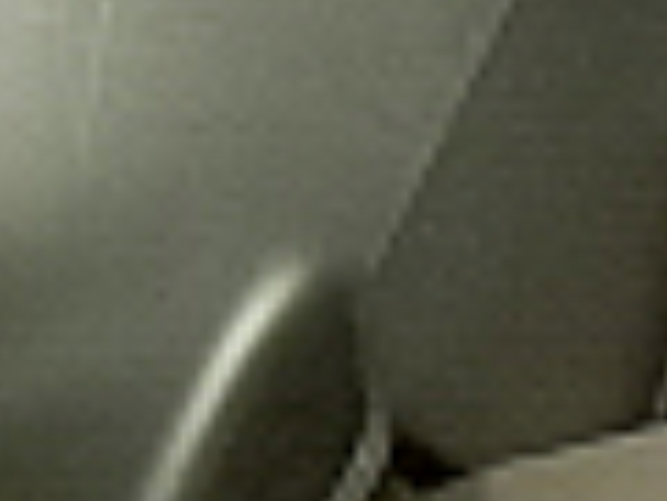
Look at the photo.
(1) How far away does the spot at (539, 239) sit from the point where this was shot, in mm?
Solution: The camera is 419mm from the spot at (539, 239).
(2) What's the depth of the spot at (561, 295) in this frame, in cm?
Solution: Estimated at 42.6cm.
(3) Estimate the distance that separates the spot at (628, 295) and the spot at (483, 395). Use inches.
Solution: approx 3.3in
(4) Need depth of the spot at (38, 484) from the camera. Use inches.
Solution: It's 10.9in away.
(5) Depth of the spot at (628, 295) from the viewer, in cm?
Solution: 44.5cm, roughly.
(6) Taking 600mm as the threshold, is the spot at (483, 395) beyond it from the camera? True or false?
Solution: False.
